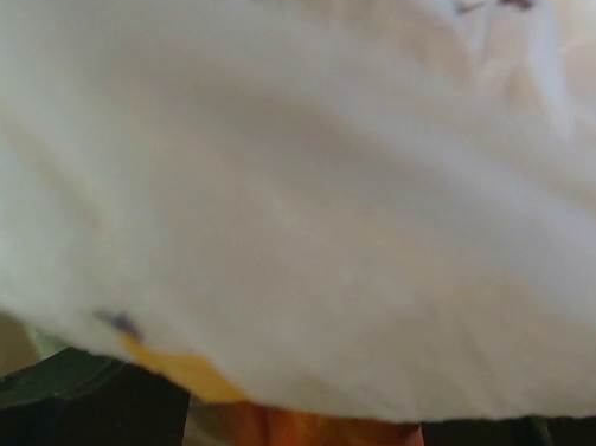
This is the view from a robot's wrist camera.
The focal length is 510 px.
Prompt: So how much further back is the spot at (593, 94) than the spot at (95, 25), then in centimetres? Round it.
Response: 4 centimetres

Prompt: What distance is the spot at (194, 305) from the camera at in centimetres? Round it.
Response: 12 centimetres

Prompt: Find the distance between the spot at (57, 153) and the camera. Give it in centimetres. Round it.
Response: 13 centimetres

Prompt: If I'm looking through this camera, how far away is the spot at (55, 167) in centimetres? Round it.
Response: 13 centimetres

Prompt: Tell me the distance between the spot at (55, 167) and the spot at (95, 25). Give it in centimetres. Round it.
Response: 4 centimetres

